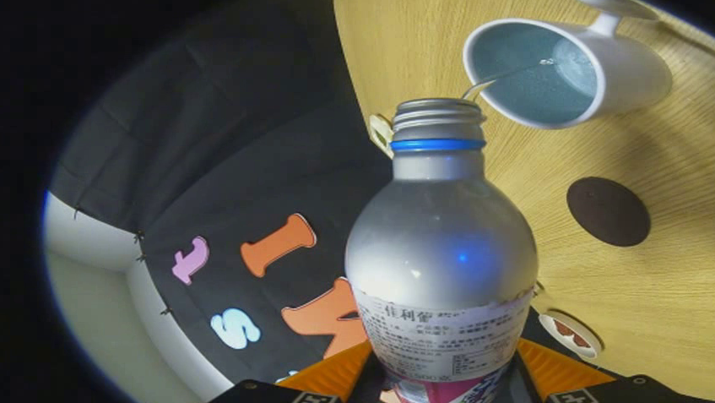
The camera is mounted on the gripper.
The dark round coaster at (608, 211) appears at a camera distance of 154 mm.
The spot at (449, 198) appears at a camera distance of 74 mm.
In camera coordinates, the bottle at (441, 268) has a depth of 66 mm.
